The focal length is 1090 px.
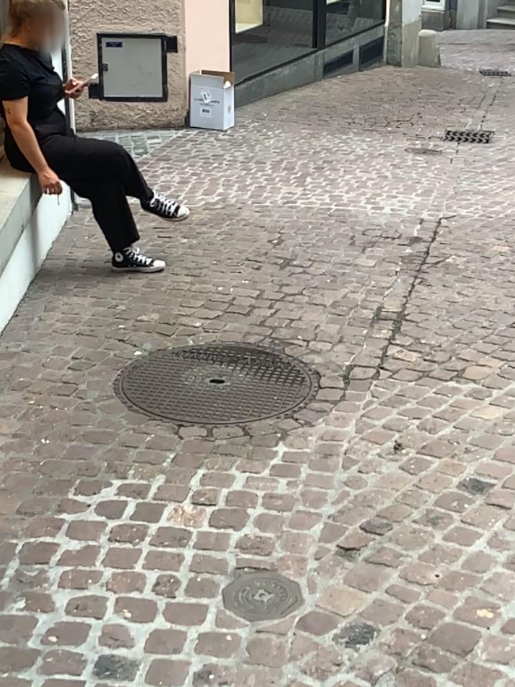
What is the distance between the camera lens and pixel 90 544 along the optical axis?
295cm

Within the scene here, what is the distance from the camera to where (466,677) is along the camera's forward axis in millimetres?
2398

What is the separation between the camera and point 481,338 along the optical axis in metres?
4.29

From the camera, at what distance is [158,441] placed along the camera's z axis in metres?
3.54

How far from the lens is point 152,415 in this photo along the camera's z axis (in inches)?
147

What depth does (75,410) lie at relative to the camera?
3.75m

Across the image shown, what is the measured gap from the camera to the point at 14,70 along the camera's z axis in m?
4.79

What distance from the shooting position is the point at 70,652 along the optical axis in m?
2.53

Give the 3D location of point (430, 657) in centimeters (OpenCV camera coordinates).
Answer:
(38, 68, 248)

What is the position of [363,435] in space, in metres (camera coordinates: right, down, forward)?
(0.34, 0.29, 3.56)

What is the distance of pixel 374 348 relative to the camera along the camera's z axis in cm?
426

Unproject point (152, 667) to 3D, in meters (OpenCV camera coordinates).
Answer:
(-0.23, 0.70, 2.49)
